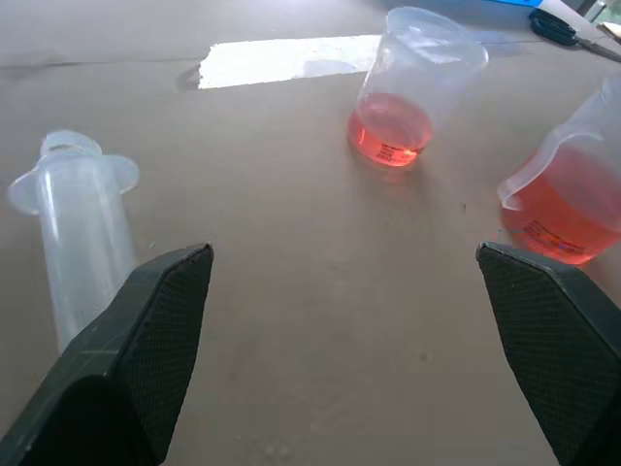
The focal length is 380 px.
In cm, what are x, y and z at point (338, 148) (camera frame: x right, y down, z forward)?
(2.1, -7.1, 31.1)

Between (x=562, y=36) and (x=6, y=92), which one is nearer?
(x=6, y=92)

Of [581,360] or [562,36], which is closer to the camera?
[581,360]

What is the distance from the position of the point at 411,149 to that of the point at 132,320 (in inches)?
10.64

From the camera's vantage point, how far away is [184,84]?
0.310 metres

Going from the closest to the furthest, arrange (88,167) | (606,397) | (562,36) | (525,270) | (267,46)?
(606,397) < (525,270) < (88,167) < (267,46) < (562,36)

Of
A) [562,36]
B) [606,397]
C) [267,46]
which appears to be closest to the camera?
[606,397]

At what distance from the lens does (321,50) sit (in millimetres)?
396

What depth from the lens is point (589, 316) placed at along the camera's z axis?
6.3cm

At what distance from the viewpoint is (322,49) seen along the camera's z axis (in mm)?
398

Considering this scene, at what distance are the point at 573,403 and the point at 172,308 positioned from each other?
74 millimetres

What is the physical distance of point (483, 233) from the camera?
0.291 metres

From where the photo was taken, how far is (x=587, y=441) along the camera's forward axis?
0.062 metres

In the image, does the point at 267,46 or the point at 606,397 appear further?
the point at 267,46

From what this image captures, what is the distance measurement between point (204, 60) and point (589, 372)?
14.02 inches

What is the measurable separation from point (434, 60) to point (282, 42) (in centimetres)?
19.6

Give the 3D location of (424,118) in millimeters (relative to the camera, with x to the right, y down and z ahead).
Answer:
(82, -85, 278)

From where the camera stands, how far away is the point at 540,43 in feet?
1.940

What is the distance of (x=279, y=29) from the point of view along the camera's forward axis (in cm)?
40.0

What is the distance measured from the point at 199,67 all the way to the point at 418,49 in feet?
0.615

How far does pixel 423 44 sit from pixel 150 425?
27.0 centimetres

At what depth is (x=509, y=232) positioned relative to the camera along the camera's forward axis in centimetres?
28.7

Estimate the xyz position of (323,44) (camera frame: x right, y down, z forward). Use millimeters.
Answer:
(12, -204, 405)
